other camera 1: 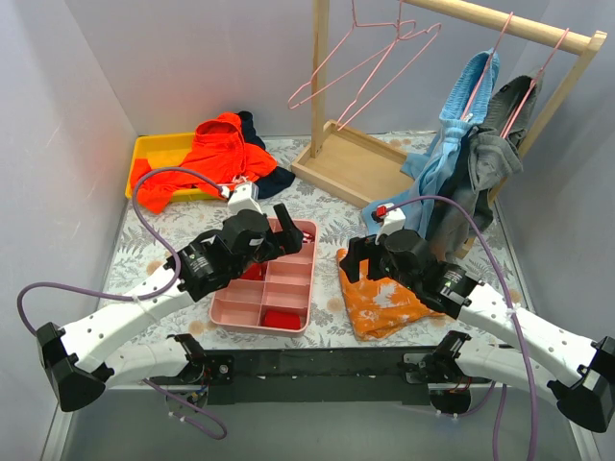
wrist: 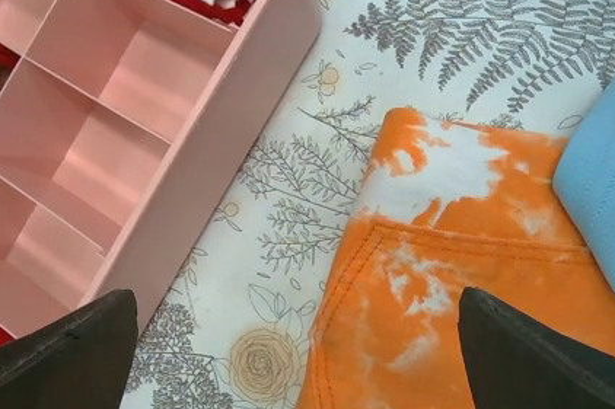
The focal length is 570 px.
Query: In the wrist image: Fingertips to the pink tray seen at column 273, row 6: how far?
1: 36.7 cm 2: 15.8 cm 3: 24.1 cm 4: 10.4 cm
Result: 2
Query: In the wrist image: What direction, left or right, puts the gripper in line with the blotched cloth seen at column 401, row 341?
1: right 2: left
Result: 1
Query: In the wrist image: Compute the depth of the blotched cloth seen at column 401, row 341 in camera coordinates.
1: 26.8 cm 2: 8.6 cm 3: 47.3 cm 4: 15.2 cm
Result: 1
